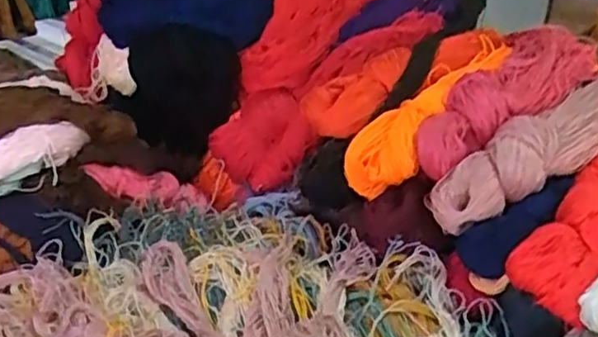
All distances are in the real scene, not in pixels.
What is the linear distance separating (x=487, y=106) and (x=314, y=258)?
228 mm

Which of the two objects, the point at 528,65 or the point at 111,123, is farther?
the point at 111,123

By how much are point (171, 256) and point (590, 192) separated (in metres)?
0.419

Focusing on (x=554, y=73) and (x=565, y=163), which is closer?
(x=565, y=163)

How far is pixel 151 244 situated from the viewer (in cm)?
73.5

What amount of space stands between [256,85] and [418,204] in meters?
0.279

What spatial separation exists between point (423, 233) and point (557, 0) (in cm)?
198.6

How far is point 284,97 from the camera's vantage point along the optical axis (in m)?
0.793

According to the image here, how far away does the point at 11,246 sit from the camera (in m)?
0.706

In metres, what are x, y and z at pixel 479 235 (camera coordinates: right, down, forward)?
(0.160, 0.060, 0.603)

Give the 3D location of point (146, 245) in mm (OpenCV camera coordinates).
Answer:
(-177, 89, 752)

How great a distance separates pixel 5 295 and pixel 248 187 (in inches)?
12.05

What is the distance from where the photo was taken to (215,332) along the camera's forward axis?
2.143 feet

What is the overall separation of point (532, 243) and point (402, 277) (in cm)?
12.1

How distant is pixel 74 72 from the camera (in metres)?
1.065

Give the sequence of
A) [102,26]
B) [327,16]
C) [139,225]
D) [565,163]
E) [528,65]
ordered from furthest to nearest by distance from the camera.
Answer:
[102,26] → [327,16] → [139,225] → [528,65] → [565,163]

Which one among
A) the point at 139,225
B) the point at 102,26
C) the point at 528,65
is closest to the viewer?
the point at 528,65

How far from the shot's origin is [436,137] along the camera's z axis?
0.639 meters

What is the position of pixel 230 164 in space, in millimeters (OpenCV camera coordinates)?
(-86, -4, 820)

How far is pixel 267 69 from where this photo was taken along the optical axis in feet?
2.588

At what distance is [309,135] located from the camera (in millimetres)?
768

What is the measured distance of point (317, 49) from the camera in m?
0.801
